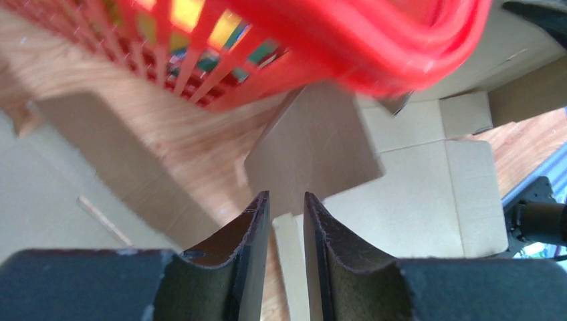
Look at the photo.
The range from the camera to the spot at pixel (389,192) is 37 cm.
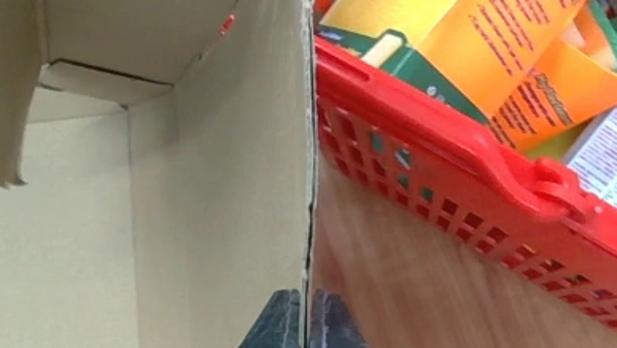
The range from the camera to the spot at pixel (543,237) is 30 cm.
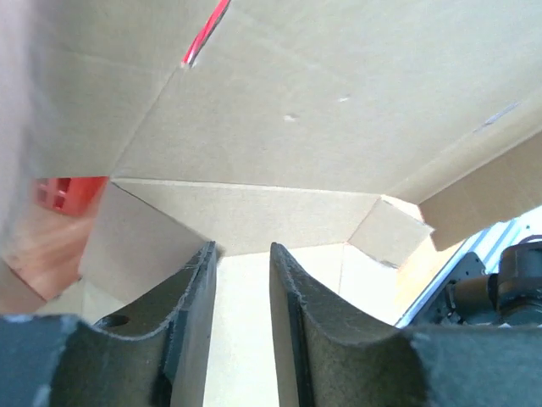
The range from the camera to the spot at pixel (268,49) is 12 cm.
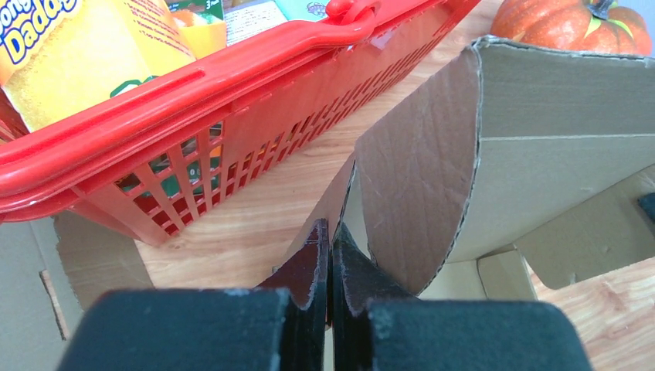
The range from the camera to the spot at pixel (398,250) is 10 cm.
